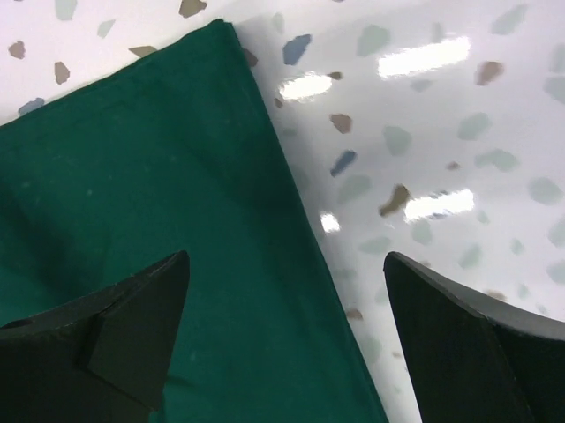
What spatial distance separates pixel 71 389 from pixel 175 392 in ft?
0.679

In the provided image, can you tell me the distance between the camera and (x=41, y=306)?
23.1cm

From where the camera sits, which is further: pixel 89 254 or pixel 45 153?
pixel 89 254

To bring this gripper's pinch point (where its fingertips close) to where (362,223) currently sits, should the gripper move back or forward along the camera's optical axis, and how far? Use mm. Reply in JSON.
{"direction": "forward", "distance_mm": 39}

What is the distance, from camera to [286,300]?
21.4 centimetres

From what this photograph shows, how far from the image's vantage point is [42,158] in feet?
0.650

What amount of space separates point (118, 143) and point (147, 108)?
0.027 meters

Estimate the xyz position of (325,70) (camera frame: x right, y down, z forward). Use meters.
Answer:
(0.017, -0.068, 0.162)

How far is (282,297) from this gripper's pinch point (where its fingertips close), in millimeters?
71

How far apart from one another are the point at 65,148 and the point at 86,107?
0.029 meters

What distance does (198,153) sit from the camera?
18.3 centimetres

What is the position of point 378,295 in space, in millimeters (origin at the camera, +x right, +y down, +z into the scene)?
(52, 47, 205)

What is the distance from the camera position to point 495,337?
0.228 ft

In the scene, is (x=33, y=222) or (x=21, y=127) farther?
(x=33, y=222)

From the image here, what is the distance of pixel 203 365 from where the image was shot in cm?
24.5

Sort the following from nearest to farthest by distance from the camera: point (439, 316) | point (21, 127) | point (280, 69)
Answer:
point (439, 316)
point (280, 69)
point (21, 127)

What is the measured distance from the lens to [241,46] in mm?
162

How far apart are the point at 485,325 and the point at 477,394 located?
0.056 feet

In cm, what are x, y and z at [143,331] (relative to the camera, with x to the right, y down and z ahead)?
(-4.4, 3.4, 10.3)

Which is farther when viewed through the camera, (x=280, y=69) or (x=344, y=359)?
(x=344, y=359)

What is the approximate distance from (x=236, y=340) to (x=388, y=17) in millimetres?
205

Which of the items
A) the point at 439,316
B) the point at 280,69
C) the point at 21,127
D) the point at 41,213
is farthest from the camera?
the point at 41,213

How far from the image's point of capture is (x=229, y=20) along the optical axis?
0.521 feet

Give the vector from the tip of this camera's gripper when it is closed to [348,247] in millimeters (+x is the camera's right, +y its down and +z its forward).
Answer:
(34, -1, 46)

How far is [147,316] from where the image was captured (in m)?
0.106

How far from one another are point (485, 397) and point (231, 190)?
0.147m

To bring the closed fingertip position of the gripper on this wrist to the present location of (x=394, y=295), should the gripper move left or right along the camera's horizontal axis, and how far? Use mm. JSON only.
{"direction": "right", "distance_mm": 43}
